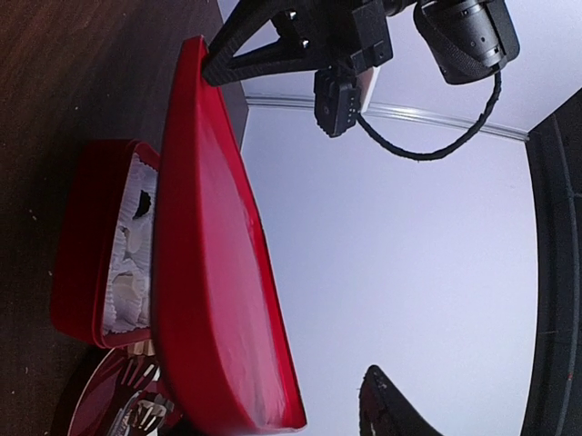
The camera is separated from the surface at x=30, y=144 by 167 millimetres.
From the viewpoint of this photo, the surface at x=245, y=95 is 887 millimetres away.
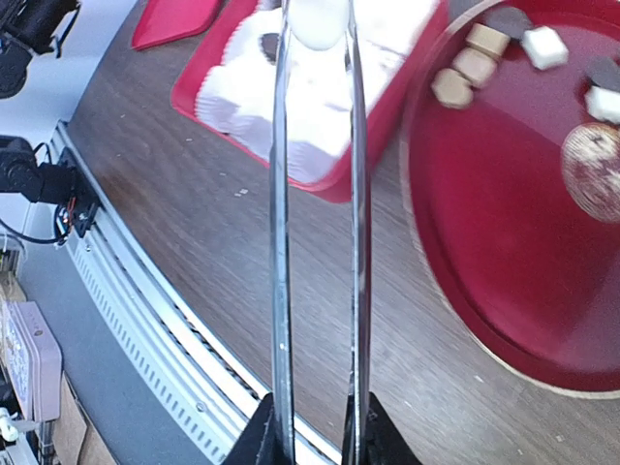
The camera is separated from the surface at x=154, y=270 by 331 millimetres.
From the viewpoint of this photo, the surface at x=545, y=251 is 183 millimetres away.
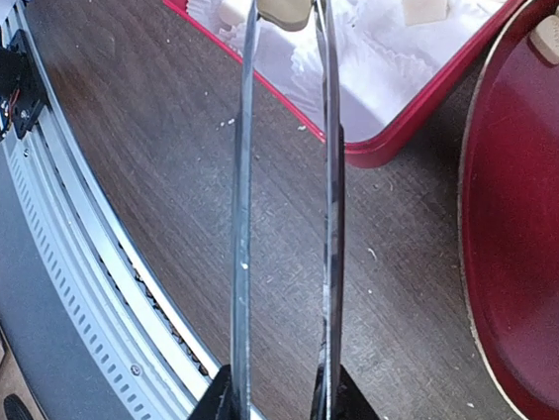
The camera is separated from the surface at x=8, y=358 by 348 millimetres.
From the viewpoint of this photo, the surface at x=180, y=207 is 236 millimetres away.
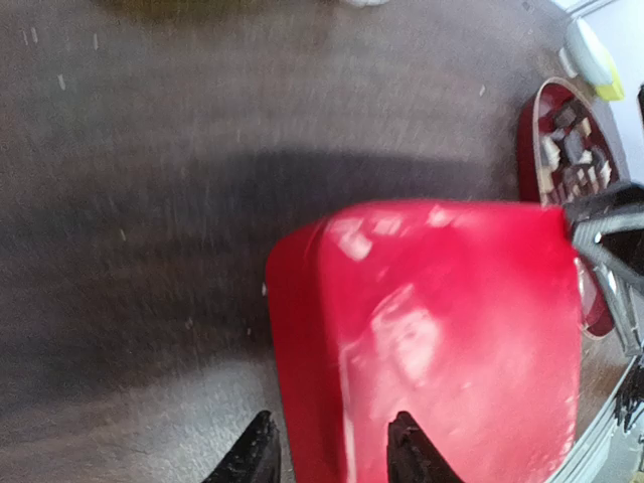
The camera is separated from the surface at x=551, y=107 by 316 millimetres.
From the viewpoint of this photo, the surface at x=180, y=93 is 149 millimetres away.
